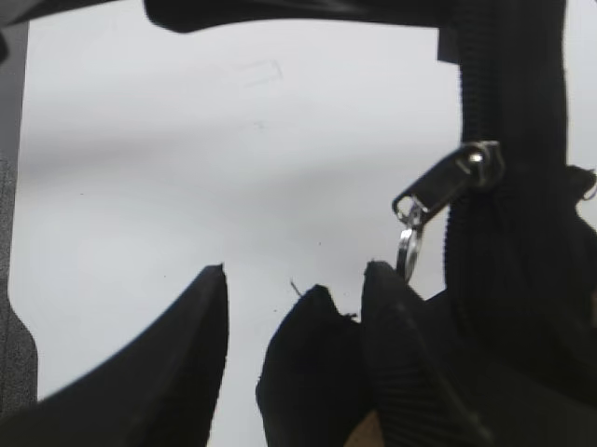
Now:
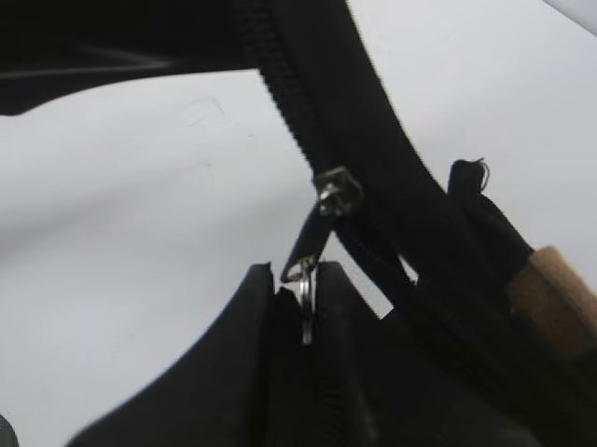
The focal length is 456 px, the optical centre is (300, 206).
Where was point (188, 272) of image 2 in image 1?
[230, 225]
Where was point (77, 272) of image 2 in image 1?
[123, 204]
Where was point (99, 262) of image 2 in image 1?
[145, 198]
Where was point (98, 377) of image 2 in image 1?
[129, 306]
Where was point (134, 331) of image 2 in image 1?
[170, 271]
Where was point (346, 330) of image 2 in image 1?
on the gripper
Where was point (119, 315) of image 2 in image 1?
[158, 252]
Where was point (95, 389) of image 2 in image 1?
[125, 317]
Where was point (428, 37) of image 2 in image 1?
hidden
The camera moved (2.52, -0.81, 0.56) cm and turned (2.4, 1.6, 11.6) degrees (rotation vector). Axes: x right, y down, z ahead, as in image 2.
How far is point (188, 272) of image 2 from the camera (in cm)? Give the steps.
Same point in image 1: (230, 225)
Lens distortion: small
Corrected for the turn = (230, 225) rotated by (-2.4, -1.6, -11.6) degrees = (224, 259)
Shift in x = 224 − 188 = 36 px
Pixels from centre = 224 − 300 = -76 px
Depth = (focal length × move right − pixels from centre × move ahead) ÷ shift = (456 × 2.52 − (-76) × 0.56) ÷ 36 = (1149.12 − (-42.56)) ÷ 36 = 1191.68 ÷ 36 = 33.1 cm
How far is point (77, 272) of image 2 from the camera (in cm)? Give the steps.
Same point in image 1: (123, 204)
Lens distortion: small
Corrected for the turn = (123, 204) rotated by (-2.4, -1.6, -11.6) degrees = (113, 260)
Shift in x = 113 − 77 = 36 px
Pixels from centre = 113 − 300 = -187 px
Depth = (focal length × move right − pixels from centre × move ahead) ÷ shift = (456 × 2.52 − (-187) × 0.56) ÷ 36 = (1149.12 − (-104.72)) ÷ 36 = 1253.84 ÷ 36 = 34.8 cm
